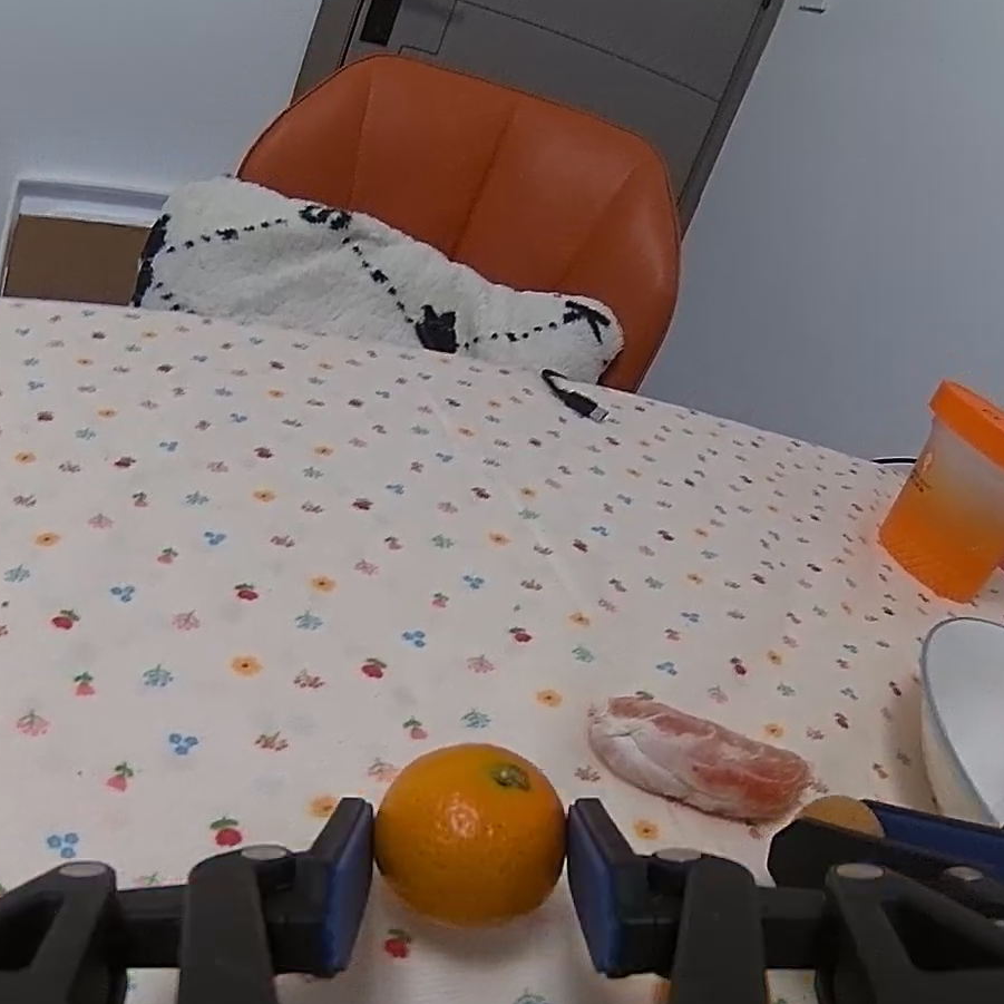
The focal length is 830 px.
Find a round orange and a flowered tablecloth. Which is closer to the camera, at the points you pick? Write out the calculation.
Round orange: pixel (469, 834), depth ≈ 14.3 cm
Flowered tablecloth: pixel (94, 569), depth ≈ 22.9 cm
Comparison: 14.3 < 22.9
Closer: round orange
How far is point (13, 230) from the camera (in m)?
1.215
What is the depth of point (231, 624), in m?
0.231
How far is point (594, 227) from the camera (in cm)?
80.8
